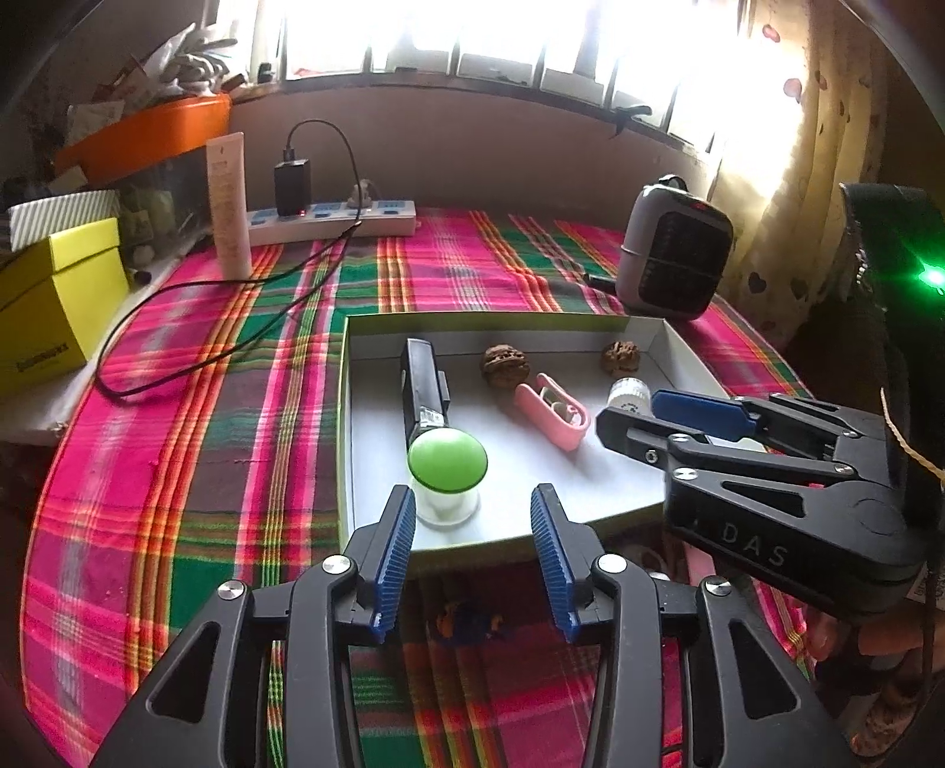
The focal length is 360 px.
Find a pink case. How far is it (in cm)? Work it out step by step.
Pixel: (556, 414)
Edges: (528, 384), (582, 438)
Apparent size = √((582 − 528)² + (438 − 384)²) = 76 px
Real size ≈ 4.3 cm
Distance from the camera = focal length × real size ÷ apparent size = 360 × 4.3 ÷ 76 = 20.4 cm
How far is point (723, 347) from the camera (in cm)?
33.0
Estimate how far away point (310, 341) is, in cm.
23.6
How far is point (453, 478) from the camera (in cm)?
14.3
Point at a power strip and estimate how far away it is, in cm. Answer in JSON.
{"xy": [388, 217], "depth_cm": 37.1}
